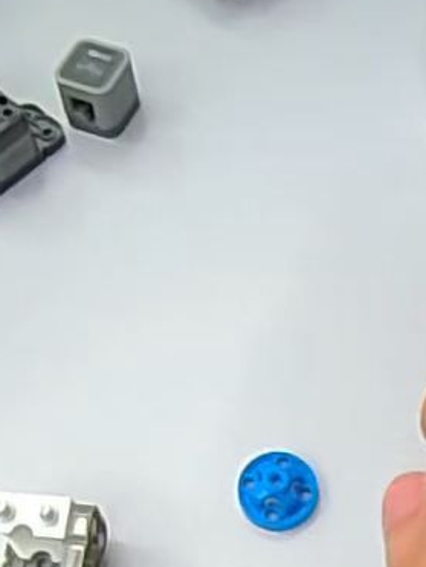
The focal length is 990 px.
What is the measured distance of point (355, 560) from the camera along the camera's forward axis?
0.965ft

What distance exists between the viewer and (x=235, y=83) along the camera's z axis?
0.410 metres

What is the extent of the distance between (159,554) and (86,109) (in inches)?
6.97

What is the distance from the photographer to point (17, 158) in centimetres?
37.9

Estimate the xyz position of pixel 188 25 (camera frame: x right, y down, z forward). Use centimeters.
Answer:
(-1.0, -10.7, 42.4)

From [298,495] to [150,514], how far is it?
0.048m

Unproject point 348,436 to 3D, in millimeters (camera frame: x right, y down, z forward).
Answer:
(45, 50, 322)

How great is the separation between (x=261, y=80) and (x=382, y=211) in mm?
77

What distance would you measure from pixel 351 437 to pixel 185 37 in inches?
7.50

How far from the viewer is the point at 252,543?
302 millimetres

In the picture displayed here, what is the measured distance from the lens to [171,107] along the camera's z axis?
16.04 inches

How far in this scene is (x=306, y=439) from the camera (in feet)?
1.058

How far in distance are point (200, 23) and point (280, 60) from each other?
3.8cm

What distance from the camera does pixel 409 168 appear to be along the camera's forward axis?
1.266 ft

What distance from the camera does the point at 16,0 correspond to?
43.6cm

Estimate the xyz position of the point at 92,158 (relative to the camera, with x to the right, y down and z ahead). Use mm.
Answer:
(-47, -48, 394)

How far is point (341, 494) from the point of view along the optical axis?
309 mm
